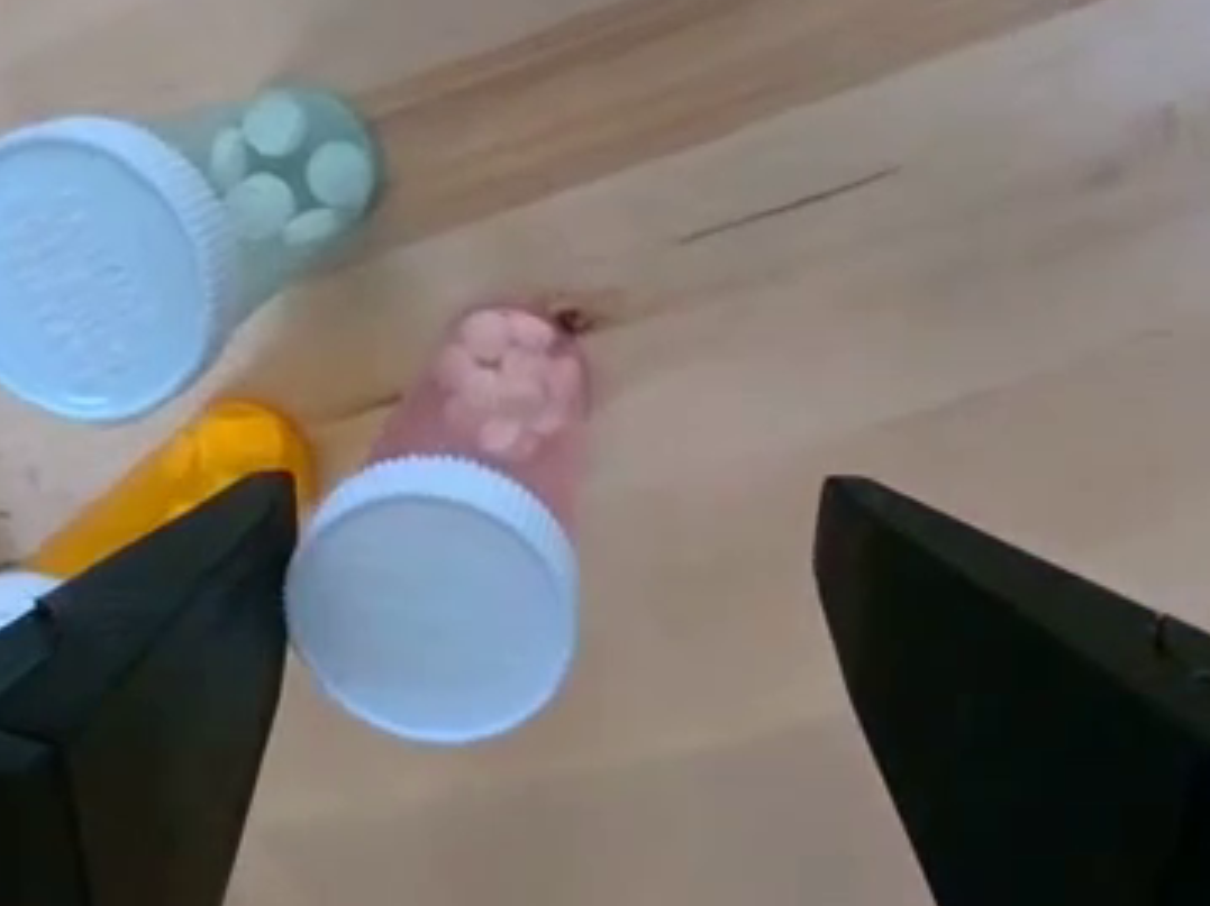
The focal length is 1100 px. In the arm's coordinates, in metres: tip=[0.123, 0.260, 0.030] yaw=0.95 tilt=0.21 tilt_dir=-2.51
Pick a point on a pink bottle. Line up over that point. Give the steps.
Pink bottle: pixel (446, 533)
Where the gripper would land: (579, 529)
Gap right in the image: about -0.009 m
Gap up in the image: about 0.007 m
Image right, in the arm's axes = (cos(yaw), sin(yaw)) = (cos(0.95), sin(0.95)) = (0.582, 0.813)
Image up, in the arm's axes = (-sin(yaw), cos(yaw)) = (-0.813, 0.582)
Move = gap right * image right + gap up * image up = -0.009 * (0.582, 0.813) + 0.007 * (-0.813, 0.582) = (-0.011, -0.003) m
New position = tip + move = (0.123, 0.260) + (-0.011, -0.003) = (0.112, 0.257) m
Distance to move = sqrt((-0.011)^2 + (-0.003)^2) = 0.011 m
Lined up before moving (within 0.02 m)? 0.011 < 0.02, so yes
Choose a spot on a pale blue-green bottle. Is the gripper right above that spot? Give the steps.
Pale blue-green bottle: pixel (153, 247)
Where the gripper would land: (579, 529)
Gap right in the image: about -0.032 m
Gap up in the image: about 0.031 m
Image right, in the arm's axes = (cos(yaw), sin(yaw)) = (cos(0.95), sin(0.95)) = (0.582, 0.813)
Image up, in the arm's axes = (-sin(yaw), cos(yaw)) = (-0.813, 0.582)
Move = gap right * image right + gap up * image up = -0.032 * (0.582, 0.813) + 0.031 * (-0.813, 0.582) = (-0.044, -0.008) m
New position = tip + move = (0.123, 0.260) + (-0.044, -0.008) = (0.079, 0.252) m
Distance to move = sqrt((-0.044)^2 + (-0.008)^2) = 0.045 m
Lined up (within 0.02 m)? 0.045 >= 0.02, so no
